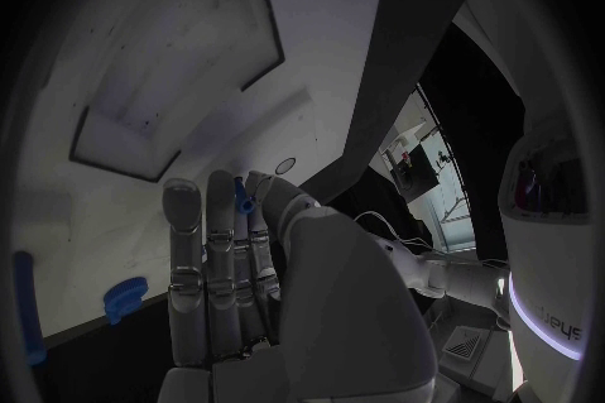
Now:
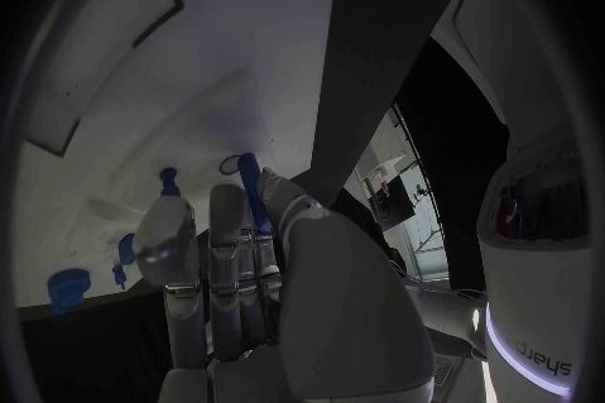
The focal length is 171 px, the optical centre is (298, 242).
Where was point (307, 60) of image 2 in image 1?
[351, 75]
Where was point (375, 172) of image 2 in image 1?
[396, 143]
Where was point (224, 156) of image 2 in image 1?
[280, 159]
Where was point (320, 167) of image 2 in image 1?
[351, 153]
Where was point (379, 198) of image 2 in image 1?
[401, 170]
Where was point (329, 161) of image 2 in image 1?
[359, 146]
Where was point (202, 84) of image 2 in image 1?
[272, 106]
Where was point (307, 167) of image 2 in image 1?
[340, 155]
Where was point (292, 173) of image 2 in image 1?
[327, 162]
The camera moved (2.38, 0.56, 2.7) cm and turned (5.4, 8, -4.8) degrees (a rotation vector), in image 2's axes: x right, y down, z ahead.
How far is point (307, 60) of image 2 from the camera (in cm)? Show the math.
Match in image 1: (351, 75)
Lens distortion: too large to triangulate
Estimated depth ≈ 7.7 cm
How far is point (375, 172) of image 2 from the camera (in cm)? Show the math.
Match in image 1: (396, 143)
Lens distortion: too large to triangulate
Estimated depth ≈ 145.5 cm
